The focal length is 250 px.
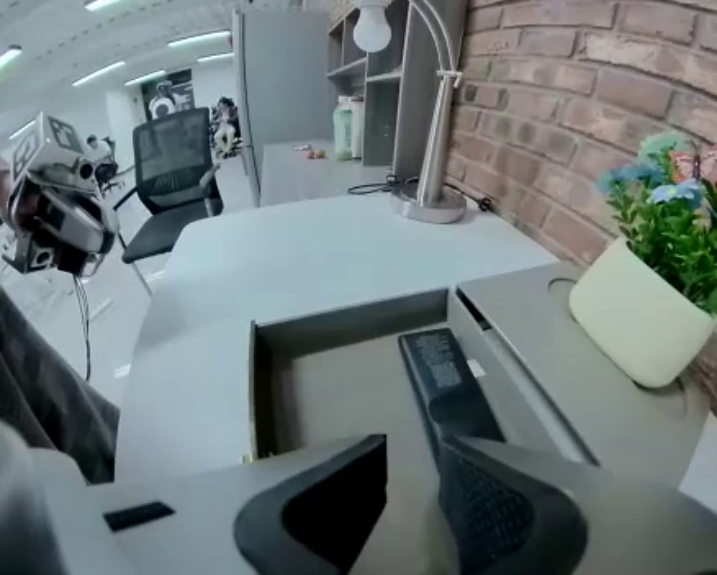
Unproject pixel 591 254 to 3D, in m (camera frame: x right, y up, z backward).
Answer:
(0.354, 0.063, -0.281)

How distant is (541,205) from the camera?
1.182ft

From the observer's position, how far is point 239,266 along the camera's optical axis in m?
0.329

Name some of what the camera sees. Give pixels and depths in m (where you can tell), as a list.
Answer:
- open grey drawer (320, 390): 0.185 m
- black remote control (444, 377): 0.165 m
- office chair (180, 161)

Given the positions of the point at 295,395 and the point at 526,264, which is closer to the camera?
the point at 295,395

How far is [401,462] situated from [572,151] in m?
0.474

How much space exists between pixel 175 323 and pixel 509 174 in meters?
0.582

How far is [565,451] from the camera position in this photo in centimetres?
10.1

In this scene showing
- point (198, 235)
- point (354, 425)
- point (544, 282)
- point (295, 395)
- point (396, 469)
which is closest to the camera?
point (396, 469)

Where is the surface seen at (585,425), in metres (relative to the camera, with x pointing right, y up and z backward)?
(0.141, -0.085, -0.101)

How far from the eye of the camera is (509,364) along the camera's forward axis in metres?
0.155

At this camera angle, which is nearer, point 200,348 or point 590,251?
point 200,348

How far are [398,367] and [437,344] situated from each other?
0.125 feet

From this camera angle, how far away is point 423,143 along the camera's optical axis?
56.2 cm

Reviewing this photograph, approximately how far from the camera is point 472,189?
530mm

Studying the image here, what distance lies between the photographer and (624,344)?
0.119 meters

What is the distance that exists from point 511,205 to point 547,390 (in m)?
0.423

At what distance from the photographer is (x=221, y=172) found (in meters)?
3.703
